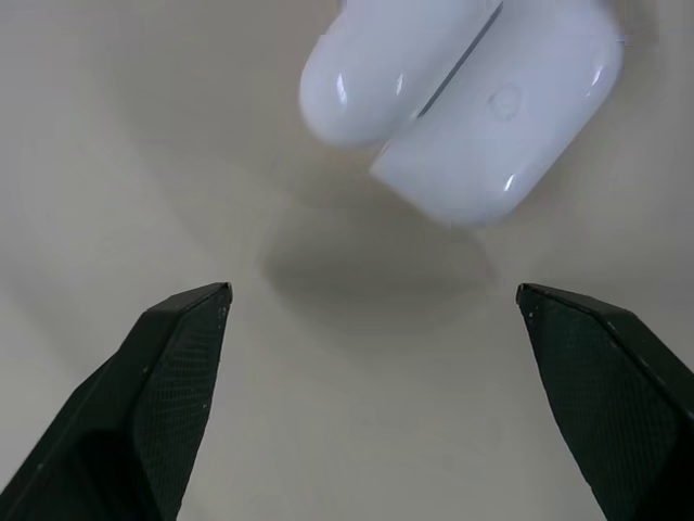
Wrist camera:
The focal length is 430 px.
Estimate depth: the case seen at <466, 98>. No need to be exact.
about 0.08 m

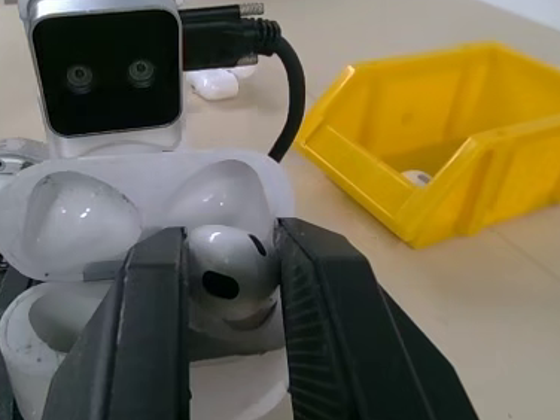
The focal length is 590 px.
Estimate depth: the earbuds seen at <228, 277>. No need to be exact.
about 0.09 m

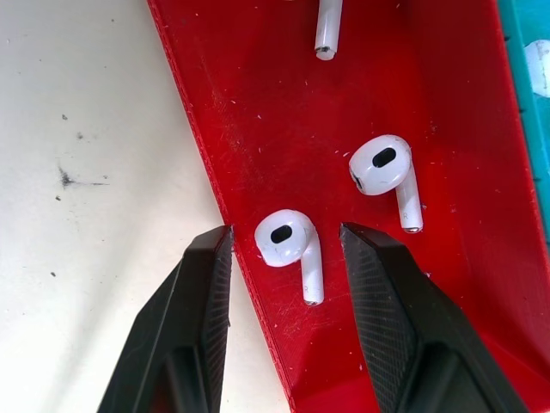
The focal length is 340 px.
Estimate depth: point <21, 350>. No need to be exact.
about 0.12 m

